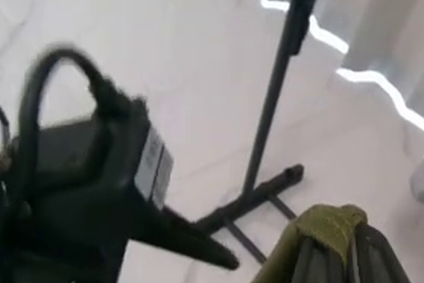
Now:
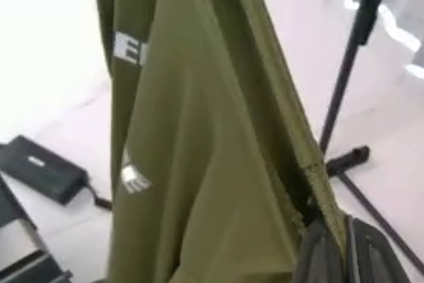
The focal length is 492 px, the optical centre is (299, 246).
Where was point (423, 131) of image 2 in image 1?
[359, 142]
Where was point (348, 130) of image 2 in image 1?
[280, 148]
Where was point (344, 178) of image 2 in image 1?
[277, 203]
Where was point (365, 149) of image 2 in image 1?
[298, 168]
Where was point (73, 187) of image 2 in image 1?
out of view
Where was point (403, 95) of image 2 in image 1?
[334, 102]
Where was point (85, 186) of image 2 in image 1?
out of view
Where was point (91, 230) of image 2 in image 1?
out of view
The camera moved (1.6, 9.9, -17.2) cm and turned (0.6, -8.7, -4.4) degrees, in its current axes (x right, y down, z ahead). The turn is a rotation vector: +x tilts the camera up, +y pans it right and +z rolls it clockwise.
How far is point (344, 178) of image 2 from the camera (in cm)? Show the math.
Match in image 1: (277, 203)
Lens distortion: small
Corrected for the turn = (277, 203) rotated by (-0.6, 8.7, 4.4) degrees = (355, 209)
Parallax in y = 209 − 178 = 31 px
Pixels from centre = 209 − 246 = -37 px
Depth = (focal length × move down − pixels from centre × move ahead) ÷ parallax = (492 × 9.9 − (-37) × (-17.2)) ÷ 31 = (4870.8 − 636.4) ÷ 31 = 4234.4 ÷ 31 = 136.6 cm
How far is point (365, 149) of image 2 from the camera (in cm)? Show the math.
Match in image 1: (298, 168)
Lens distortion: small
Corrected for the turn = (298, 168) rotated by (-0.6, 8.7, 4.4) degrees = (379, 175)
Parallax in y = 175 − 149 = 26 px
Pixels from centre = 175 − 246 = -71 px
Depth = (focal length × move down − pixels from centre × move ahead) ÷ parallax = (492 × 9.9 − (-71) × (-17.2)) ÷ 26 = (4870.8 − 1221.2) ÷ 26 = 3649.6 ÷ 26 = 140.4 cm
